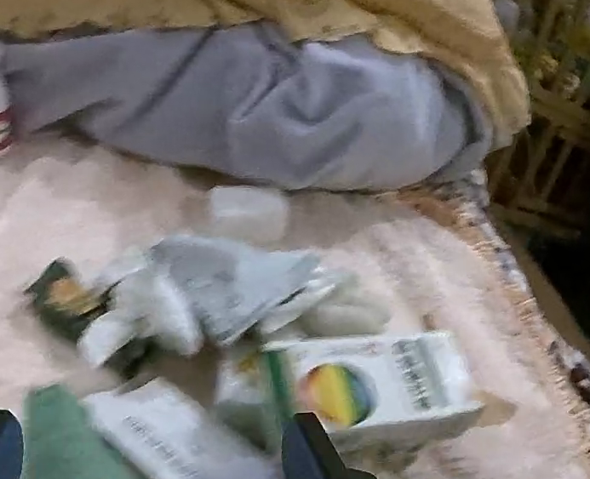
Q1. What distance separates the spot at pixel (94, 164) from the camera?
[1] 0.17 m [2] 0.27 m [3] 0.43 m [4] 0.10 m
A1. [3] 0.43 m

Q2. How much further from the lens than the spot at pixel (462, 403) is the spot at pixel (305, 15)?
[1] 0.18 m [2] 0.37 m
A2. [1] 0.18 m

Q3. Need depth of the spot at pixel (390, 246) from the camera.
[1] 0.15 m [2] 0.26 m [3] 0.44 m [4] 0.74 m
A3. [3] 0.44 m

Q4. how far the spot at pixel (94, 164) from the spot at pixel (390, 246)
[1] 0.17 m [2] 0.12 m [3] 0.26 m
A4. [3] 0.26 m

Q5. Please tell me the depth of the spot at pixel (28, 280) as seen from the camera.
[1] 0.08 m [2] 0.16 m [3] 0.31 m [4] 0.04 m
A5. [3] 0.31 m

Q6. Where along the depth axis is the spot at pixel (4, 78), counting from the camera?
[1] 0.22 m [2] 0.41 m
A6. [2] 0.41 m

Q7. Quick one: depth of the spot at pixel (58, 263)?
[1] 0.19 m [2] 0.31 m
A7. [2] 0.31 m

